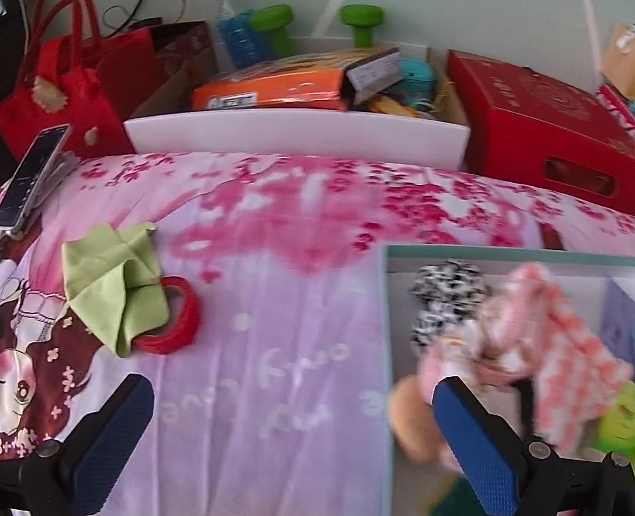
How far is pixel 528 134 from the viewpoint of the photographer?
34.2 cm

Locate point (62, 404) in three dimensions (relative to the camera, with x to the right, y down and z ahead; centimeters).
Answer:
(-18.6, 10.6, 17.8)

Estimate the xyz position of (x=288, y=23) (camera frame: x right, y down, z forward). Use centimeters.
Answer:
(-3.8, -38.0, 44.7)

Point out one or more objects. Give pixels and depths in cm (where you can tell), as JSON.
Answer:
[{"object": "red box", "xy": [553, 133], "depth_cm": 33.3}, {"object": "white bin", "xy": [296, 133], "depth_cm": 34.4}, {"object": "teal-rimmed box", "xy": [392, 331]}, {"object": "pink patterned cloth", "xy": [553, 330], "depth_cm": 14.4}]

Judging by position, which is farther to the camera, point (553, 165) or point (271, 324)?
point (553, 165)

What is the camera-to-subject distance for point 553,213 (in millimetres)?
285

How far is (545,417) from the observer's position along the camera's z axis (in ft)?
0.376

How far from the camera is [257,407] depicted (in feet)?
0.619

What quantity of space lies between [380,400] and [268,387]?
2.75 inches

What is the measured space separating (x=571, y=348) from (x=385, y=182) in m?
0.220

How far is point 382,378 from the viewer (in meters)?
0.201

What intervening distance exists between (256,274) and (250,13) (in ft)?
1.588

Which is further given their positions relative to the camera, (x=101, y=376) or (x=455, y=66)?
(x=455, y=66)

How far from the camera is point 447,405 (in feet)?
0.304

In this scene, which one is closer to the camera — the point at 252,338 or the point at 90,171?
the point at 252,338

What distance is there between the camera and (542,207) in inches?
11.42

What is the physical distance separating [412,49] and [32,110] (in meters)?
0.645

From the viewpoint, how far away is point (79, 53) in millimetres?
300
